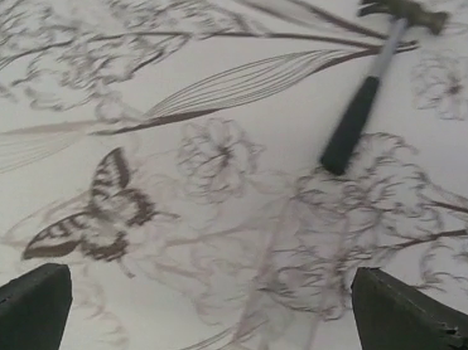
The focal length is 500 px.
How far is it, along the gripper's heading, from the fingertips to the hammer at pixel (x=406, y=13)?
0.274 metres
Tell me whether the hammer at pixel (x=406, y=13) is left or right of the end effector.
right
